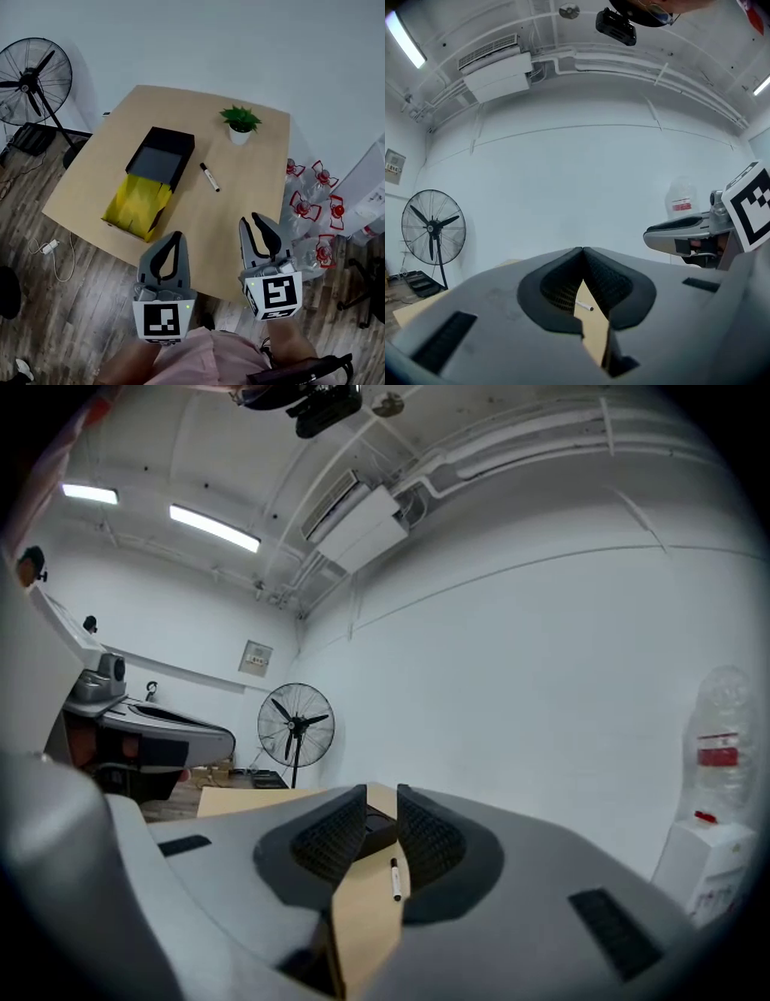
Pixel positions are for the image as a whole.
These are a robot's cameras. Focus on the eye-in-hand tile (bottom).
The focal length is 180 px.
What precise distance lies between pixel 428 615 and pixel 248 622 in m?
2.92

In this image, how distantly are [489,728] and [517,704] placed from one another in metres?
0.17

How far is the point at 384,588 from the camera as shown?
168.8cm

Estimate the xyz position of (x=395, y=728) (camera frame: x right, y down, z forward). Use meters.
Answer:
(0.071, 0.212, 1.173)

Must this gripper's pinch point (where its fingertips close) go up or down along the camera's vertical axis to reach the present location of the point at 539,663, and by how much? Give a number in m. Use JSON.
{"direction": "up", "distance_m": 0.201}

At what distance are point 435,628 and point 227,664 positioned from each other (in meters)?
2.97

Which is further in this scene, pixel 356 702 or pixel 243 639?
pixel 243 639

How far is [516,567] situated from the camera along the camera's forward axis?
0.80 m

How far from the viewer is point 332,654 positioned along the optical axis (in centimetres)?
204.8

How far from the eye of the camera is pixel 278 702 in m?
1.53

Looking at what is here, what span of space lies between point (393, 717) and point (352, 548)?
1691 mm

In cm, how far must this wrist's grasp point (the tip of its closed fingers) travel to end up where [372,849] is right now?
48.8

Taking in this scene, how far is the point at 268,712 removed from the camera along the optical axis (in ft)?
4.95

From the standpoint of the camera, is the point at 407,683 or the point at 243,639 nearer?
the point at 407,683

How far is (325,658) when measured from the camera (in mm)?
2168

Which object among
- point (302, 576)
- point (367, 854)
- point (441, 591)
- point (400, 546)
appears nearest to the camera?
point (367, 854)

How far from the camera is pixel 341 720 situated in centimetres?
163.0

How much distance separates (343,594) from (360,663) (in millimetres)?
1368

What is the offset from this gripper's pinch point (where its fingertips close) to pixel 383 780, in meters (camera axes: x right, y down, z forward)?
(-0.001, 0.505, 1.035)

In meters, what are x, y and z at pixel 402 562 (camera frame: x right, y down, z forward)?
(0.184, -1.365, 1.605)

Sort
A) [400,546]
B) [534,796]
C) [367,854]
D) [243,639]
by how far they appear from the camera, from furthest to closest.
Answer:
[243,639] → [400,546] → [534,796] → [367,854]

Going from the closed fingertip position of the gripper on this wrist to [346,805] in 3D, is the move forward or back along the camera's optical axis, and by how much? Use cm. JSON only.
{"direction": "back", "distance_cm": 2.0}

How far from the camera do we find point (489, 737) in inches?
30.24

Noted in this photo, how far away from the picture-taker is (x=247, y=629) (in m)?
2.46

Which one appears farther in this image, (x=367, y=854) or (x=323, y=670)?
(x=323, y=670)

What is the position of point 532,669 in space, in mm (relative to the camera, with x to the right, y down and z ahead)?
(673, -121, 689)

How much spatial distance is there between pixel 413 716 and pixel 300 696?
105.7 cm
